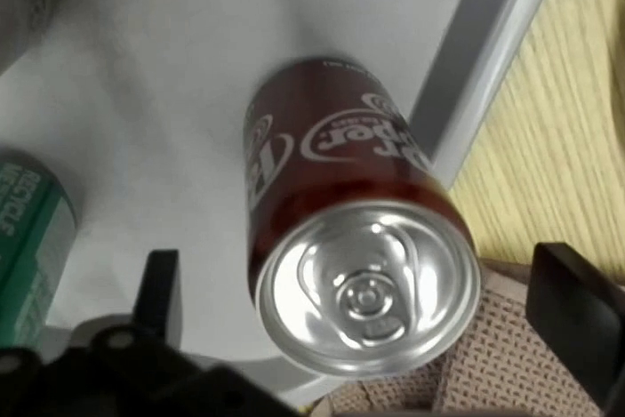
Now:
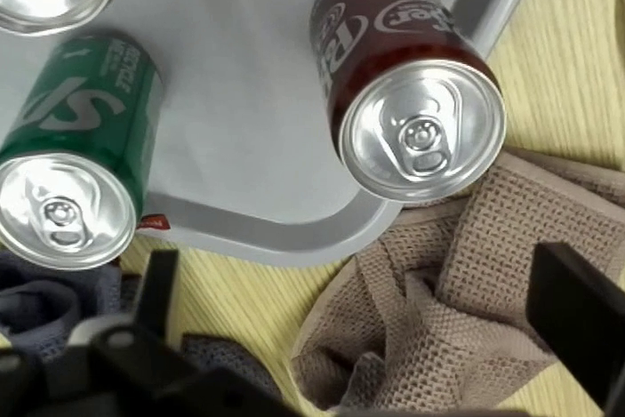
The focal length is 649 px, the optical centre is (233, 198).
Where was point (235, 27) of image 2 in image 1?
[156, 140]
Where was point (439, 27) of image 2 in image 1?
[383, 150]
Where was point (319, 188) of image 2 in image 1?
hidden
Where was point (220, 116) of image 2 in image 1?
[150, 243]
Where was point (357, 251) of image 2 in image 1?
[328, 393]
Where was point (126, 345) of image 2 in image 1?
on the gripper
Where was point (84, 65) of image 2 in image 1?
out of view
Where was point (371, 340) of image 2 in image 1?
out of view
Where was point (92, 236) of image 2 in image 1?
out of view
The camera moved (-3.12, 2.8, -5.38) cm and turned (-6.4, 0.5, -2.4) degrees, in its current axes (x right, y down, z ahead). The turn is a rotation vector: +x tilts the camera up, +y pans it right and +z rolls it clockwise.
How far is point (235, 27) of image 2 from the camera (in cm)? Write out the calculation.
Match in image 1: (156, 140)
Lens distortion: small
Without the rotation = (156, 140) rotated by (6.4, -0.5, 2.4) degrees = (153, 62)
Shift in x = 153 - 235 = -82 px
Pixels from centre = 153 - 233 = -80 px
Depth = (focal length * move right - pixels from centre * move ahead) / shift = (649 * (-3.12) - (-80) * (-5.38)) / (-82) = (-2024.88 - 430.4) / (-82) = -2455.28 / (-82) = 29.9 cm
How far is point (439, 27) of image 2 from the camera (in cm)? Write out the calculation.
Match in image 1: (383, 150)
Lens distortion: small
Without the rotation = (383, 150) rotated by (6.4, -0.5, 2.4) degrees = (383, 83)
Shift in x = 383 - 439 = -56 px
Pixels from centre = 383 - 233 = 150 px
Depth = (focal length * move right - pixels from centre * move ahead) / shift = (649 * (-3.12) - 150 * (-5.38)) / (-56) = (-2024.88 - (-807)) / (-56) = -1217.88 / (-56) = 21.7 cm
